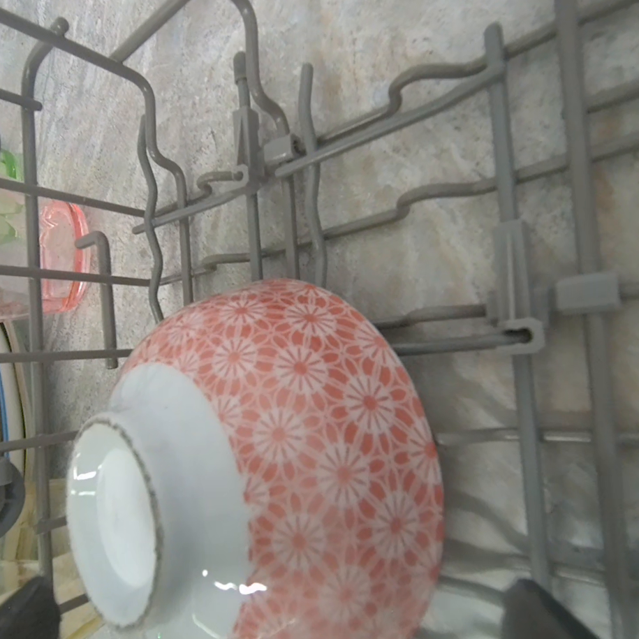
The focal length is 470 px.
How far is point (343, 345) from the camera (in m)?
0.110
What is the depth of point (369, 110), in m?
0.142
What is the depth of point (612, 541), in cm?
10.4
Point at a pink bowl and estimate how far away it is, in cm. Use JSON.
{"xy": [320, 470], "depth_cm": 9.8}
